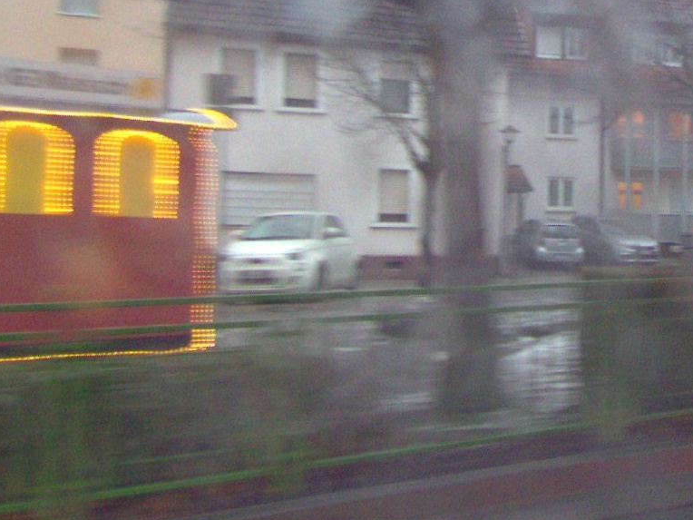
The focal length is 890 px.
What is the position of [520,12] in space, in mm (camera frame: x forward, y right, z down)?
(6020, 1200, -1648)

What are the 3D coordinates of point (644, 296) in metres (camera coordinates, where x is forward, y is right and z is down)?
(5.49, 1.90, 0.23)

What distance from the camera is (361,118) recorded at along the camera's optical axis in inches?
971

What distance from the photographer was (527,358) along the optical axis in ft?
25.5

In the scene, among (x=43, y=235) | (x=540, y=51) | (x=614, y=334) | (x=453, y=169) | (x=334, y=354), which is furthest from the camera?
(x=540, y=51)

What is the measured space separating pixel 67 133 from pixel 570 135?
28.2 m

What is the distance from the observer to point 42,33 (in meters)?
22.8

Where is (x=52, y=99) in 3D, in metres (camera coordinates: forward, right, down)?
(8.07, -2.46, -1.32)

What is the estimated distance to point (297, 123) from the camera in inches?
959

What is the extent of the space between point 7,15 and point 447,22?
19.3m

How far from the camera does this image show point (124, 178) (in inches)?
308

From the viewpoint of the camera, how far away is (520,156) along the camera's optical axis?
33.2m

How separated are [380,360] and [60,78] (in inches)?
147

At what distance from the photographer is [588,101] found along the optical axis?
3330 cm

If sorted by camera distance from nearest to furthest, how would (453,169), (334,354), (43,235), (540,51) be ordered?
(453,169) → (43,235) → (334,354) → (540,51)

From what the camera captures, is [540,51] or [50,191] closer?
[50,191]

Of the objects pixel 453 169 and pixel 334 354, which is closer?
pixel 453 169

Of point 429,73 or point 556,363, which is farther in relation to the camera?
point 556,363

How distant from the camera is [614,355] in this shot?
5475 millimetres

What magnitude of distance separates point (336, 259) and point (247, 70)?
9.92m

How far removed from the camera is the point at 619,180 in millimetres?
33731

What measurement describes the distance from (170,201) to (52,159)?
0.98 metres

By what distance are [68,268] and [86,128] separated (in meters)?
1.09
